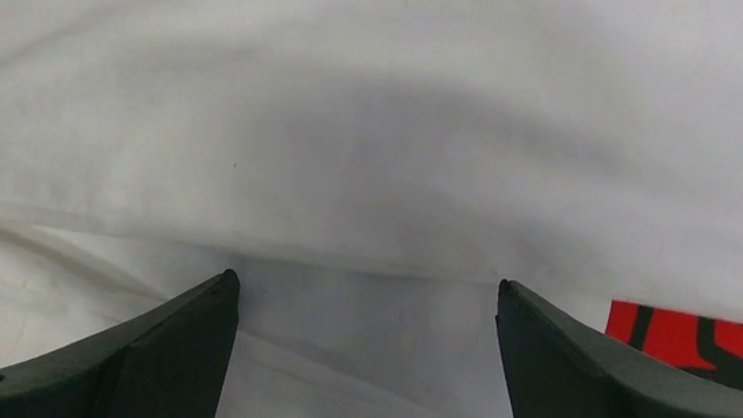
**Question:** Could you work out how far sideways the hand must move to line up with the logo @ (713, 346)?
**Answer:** 4.9 inches to the right.

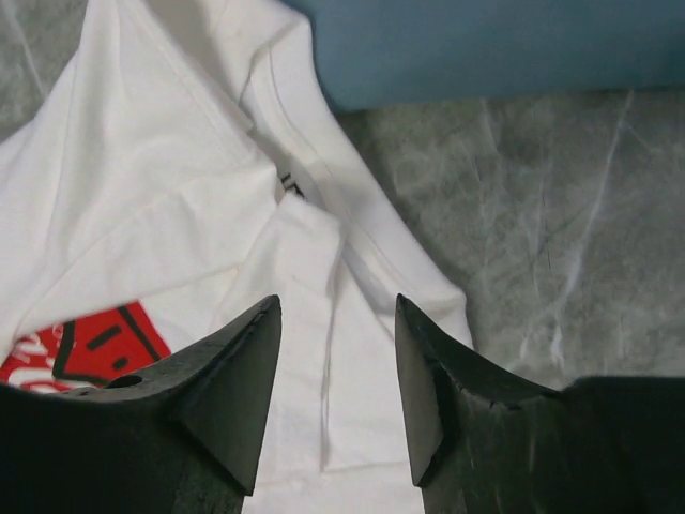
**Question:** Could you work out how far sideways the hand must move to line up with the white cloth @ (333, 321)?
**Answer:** 0.2 inches to the left.

